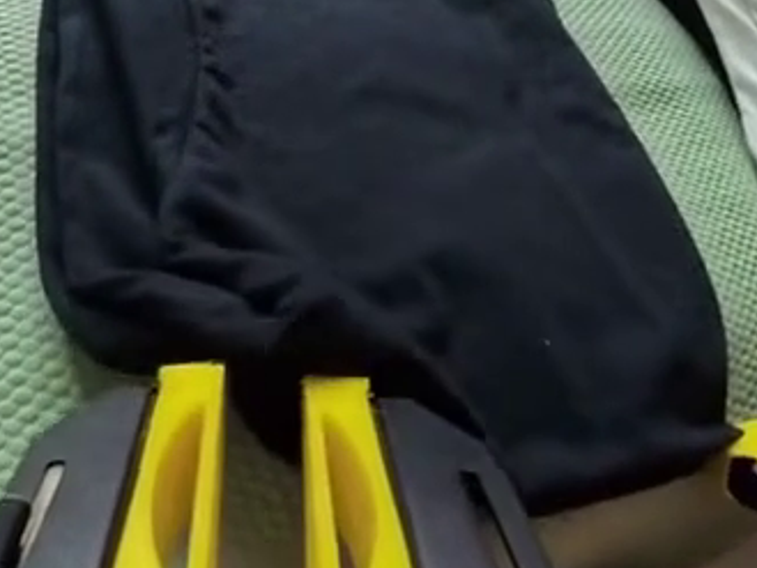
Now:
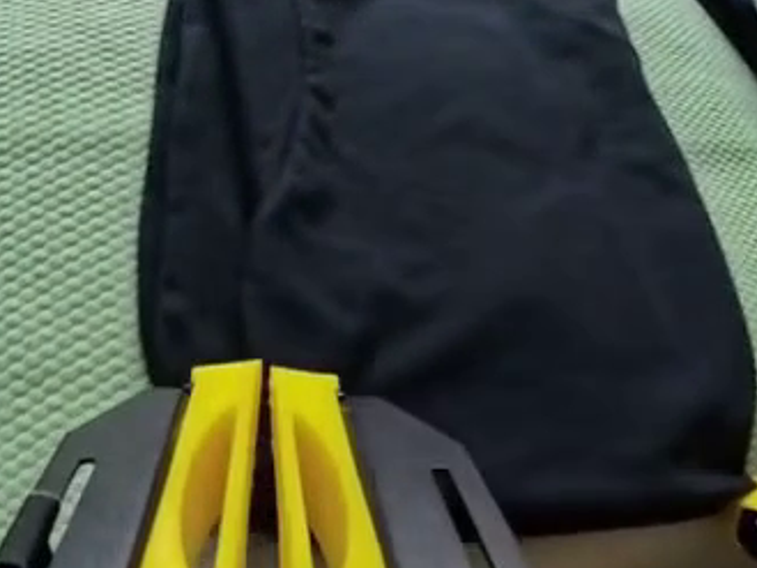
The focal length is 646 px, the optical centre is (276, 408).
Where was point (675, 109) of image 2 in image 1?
[596, 52]
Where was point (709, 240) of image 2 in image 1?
[653, 181]
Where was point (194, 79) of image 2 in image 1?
[78, 73]
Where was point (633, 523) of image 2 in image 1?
[617, 492]
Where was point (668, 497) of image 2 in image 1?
[656, 458]
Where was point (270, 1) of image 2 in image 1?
out of view
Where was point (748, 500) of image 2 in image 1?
[737, 448]
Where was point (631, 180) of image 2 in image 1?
[562, 127]
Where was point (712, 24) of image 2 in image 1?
out of view
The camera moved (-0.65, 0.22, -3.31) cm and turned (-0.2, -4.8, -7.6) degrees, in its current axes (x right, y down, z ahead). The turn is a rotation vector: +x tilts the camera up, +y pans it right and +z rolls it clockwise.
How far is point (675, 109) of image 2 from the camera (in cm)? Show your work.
Same point in image 1: (596, 52)
Lens distortion: too large to triangulate
Depth ≈ 41.0 cm
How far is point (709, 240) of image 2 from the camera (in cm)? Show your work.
Same point in image 1: (653, 181)
Lens distortion: too large to triangulate
Depth ≈ 33.6 cm
